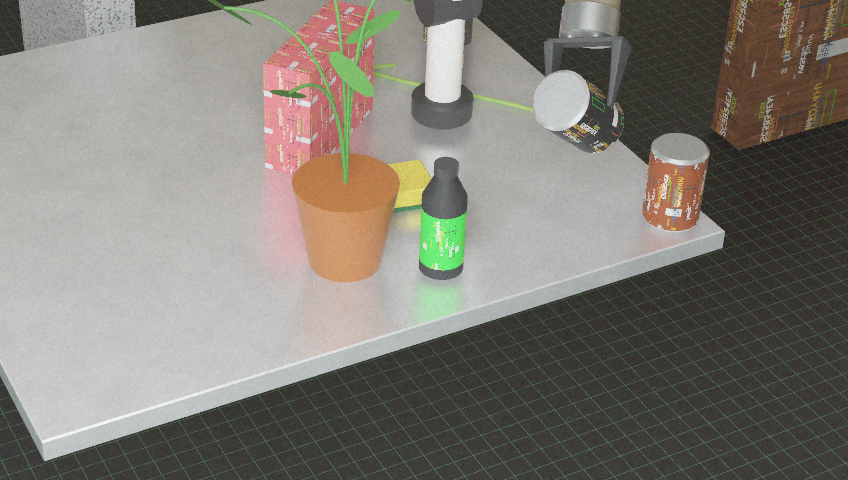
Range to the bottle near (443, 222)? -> About 2.01 metres.
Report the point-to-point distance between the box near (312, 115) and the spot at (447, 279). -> About 0.30 metres.
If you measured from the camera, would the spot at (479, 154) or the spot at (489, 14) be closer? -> The spot at (479, 154).
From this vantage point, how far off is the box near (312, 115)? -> About 2.18 metres.
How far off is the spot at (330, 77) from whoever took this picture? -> About 2.20 metres.
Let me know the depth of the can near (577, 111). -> About 1.94 metres.
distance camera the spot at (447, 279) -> About 2.06 metres.
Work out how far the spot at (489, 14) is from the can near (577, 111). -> About 2.73 metres.
